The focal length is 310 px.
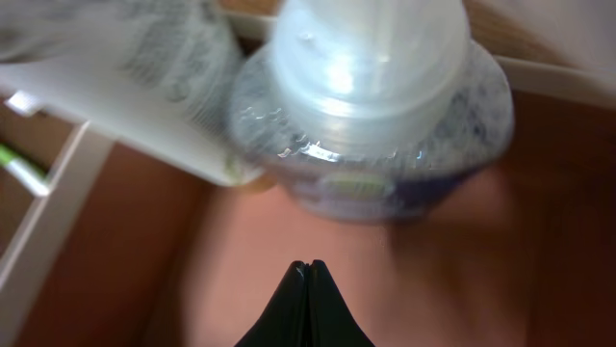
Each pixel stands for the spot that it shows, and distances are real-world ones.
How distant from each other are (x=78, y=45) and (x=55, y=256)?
9.2 cm

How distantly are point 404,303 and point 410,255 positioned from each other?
0.024m

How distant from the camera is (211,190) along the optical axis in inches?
7.64

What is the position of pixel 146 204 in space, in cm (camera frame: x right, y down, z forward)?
(-7.7, 1.6, 15.1)

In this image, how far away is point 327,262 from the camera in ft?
0.563

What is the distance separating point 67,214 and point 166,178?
0.157 feet

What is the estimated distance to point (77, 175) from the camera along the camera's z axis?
115 millimetres

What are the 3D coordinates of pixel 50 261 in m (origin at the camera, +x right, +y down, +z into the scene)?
(-0.094, 0.033, 0.114)

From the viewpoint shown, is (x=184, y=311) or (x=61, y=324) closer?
(x=61, y=324)

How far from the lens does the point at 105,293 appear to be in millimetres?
141

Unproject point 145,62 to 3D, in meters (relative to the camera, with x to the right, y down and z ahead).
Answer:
(-0.037, -0.025, 0.072)

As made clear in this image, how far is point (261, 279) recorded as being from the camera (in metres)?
0.175

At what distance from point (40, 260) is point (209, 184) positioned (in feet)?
0.305

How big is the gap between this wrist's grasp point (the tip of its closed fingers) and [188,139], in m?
0.060

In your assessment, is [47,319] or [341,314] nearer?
[341,314]

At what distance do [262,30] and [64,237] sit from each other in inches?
4.22

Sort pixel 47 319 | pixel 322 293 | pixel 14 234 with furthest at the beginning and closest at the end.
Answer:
pixel 14 234, pixel 47 319, pixel 322 293

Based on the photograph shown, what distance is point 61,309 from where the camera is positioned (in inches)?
4.78

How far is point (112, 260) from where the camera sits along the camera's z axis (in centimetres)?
14.0

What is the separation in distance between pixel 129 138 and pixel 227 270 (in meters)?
0.108

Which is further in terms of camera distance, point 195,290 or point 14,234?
point 14,234

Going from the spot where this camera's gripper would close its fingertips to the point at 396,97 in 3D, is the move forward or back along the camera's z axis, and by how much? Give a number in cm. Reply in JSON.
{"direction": "back", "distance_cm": 2.4}

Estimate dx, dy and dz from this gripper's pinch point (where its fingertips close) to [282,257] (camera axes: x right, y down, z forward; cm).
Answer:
(-1.3, 1.4, 8.2)

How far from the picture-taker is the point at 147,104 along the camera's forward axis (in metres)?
0.080

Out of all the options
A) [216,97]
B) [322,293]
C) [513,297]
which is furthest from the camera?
[513,297]

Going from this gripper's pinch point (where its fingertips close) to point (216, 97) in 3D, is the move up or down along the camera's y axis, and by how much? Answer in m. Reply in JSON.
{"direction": "up", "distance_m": 0.057}

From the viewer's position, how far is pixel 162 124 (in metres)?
0.089
